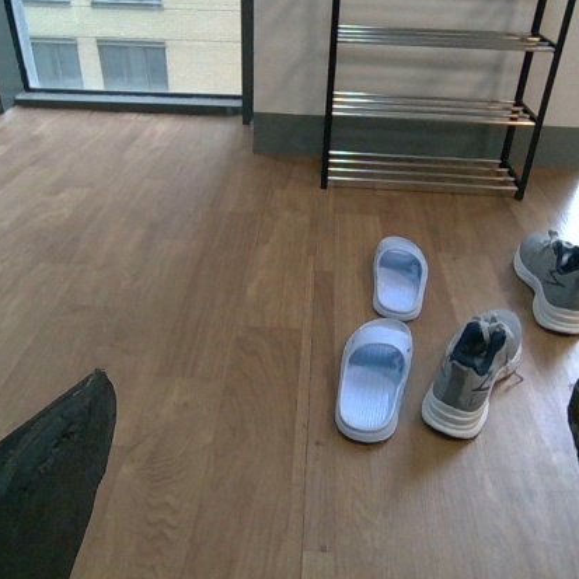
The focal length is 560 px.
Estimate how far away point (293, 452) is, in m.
0.726
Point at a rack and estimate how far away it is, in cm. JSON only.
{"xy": [345, 167], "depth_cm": 151.8}
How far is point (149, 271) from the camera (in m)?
1.075
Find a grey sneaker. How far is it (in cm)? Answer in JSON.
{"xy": [481, 356], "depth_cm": 74.7}
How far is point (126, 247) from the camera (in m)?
1.154
